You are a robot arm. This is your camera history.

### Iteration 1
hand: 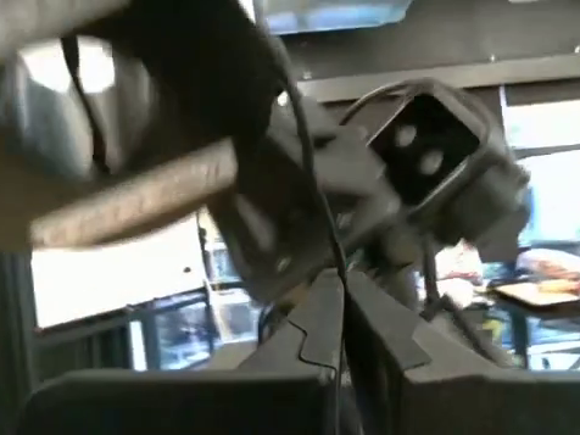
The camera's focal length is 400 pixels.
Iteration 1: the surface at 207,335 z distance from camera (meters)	3.13

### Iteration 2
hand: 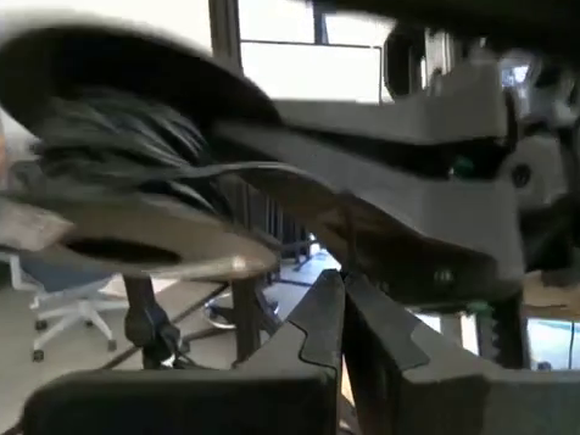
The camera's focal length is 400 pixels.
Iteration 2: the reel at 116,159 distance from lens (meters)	0.08
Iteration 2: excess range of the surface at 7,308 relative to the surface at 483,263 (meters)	2.75
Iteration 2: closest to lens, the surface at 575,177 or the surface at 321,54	surface at 575,177
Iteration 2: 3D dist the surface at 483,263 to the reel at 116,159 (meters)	0.09
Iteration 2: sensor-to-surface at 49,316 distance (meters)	2.51
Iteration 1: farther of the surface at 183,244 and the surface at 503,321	surface at 183,244
